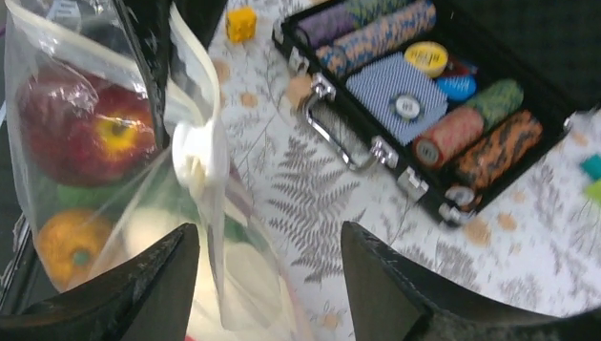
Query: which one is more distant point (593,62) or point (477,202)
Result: point (593,62)
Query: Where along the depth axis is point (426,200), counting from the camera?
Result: 410mm
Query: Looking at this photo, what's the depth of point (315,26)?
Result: 472mm
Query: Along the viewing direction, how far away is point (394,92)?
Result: 467mm
